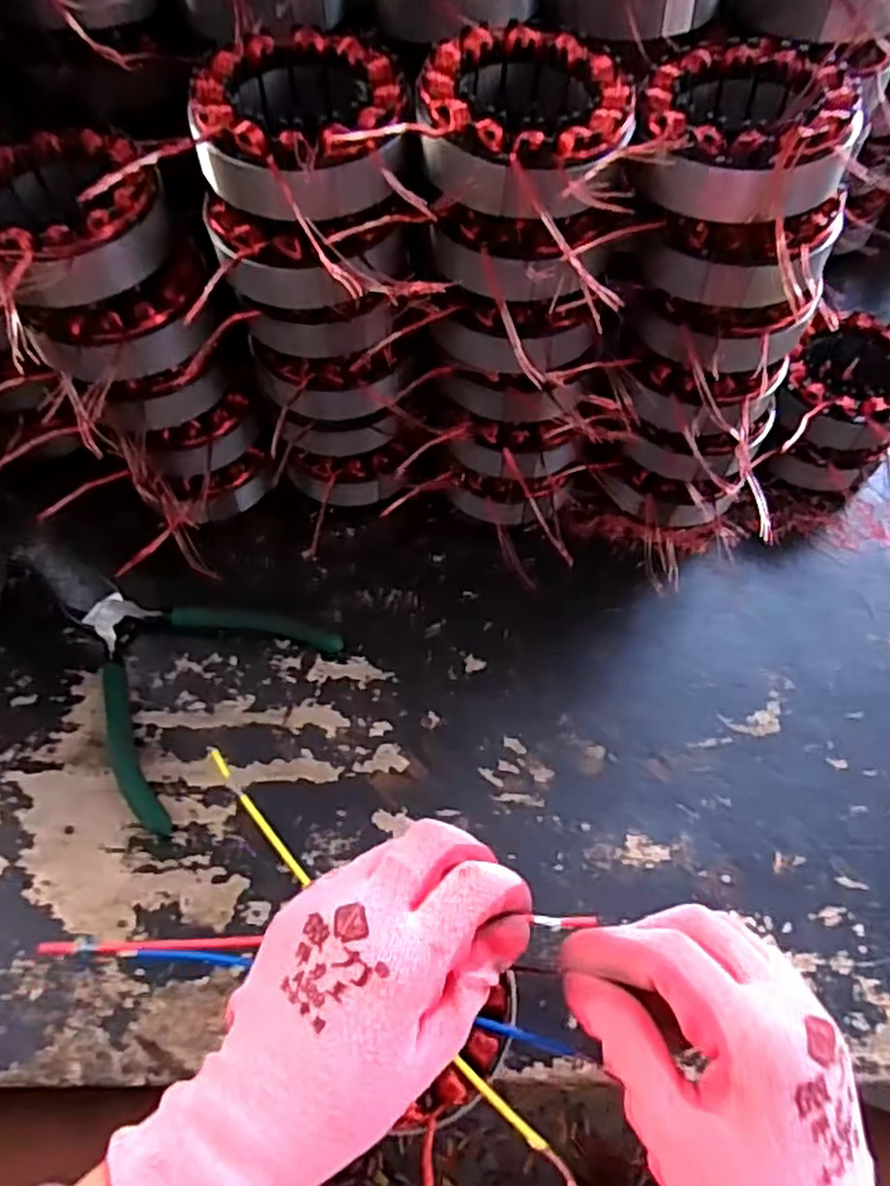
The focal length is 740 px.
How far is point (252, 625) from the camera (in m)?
0.399
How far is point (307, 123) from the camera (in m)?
0.285
